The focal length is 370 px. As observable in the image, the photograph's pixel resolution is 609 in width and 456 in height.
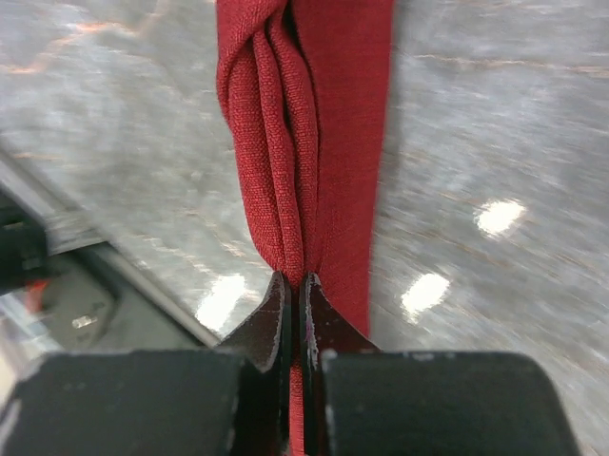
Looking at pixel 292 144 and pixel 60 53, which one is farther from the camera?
pixel 60 53

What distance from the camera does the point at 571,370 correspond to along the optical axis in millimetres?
184

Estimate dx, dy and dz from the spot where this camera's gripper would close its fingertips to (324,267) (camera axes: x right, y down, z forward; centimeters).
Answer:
(1.1, -0.4, 1.7)

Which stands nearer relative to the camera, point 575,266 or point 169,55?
point 575,266

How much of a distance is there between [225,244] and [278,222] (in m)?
0.113

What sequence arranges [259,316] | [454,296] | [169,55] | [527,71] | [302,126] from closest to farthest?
[259,316]
[302,126]
[527,71]
[454,296]
[169,55]

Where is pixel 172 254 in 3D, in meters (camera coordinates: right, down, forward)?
(-0.090, 0.017, 0.257)

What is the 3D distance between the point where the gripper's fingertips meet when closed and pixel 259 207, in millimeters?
35

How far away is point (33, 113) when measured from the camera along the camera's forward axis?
27.0 centimetres

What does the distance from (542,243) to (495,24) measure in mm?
101

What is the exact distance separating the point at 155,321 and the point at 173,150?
0.132 metres

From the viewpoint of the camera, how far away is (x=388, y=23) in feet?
0.549

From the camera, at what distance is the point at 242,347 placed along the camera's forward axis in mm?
78

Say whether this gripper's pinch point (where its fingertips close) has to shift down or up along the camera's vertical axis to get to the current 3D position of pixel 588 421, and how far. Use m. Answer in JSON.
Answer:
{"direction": "down", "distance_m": 0.077}

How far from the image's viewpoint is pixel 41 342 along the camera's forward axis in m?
0.337

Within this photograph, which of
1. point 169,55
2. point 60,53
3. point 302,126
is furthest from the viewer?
point 60,53

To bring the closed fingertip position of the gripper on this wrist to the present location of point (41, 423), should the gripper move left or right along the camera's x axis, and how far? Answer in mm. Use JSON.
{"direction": "left", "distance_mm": 20}

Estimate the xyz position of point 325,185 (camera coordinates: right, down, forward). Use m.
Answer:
(0.010, -0.018, 0.155)

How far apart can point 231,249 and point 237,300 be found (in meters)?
0.036

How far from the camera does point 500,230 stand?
179 mm

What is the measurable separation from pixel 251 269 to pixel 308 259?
10.3 cm

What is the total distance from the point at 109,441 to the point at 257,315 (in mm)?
70

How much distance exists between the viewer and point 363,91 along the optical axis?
0.166m

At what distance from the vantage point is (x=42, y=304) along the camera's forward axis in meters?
0.312

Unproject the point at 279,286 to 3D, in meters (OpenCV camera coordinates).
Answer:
(-0.008, 0.019, 0.126)

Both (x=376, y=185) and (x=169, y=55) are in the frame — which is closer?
(x=376, y=185)

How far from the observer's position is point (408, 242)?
0.196 metres
